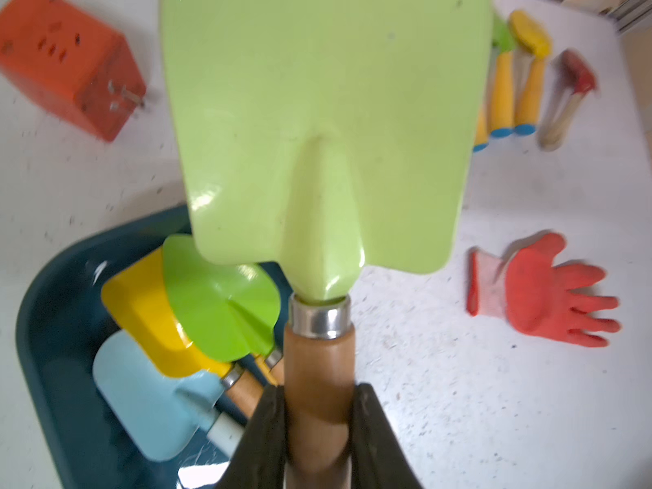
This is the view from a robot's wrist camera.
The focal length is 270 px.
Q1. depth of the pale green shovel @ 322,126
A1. 67 millimetres

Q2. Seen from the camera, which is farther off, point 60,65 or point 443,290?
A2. point 443,290

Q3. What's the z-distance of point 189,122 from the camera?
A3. 64 millimetres

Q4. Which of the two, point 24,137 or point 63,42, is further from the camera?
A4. point 24,137

